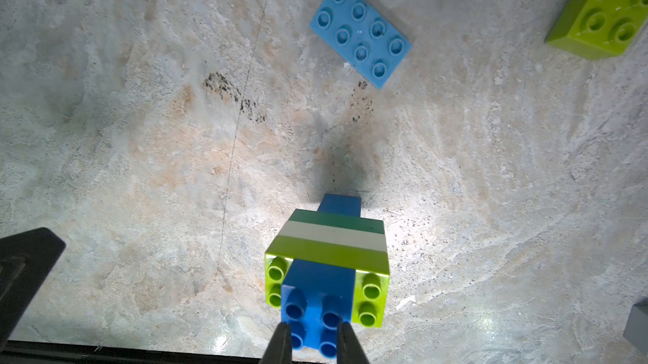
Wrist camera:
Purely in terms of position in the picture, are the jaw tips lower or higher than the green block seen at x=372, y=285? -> lower
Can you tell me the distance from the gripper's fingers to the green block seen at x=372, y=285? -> 3.6 cm
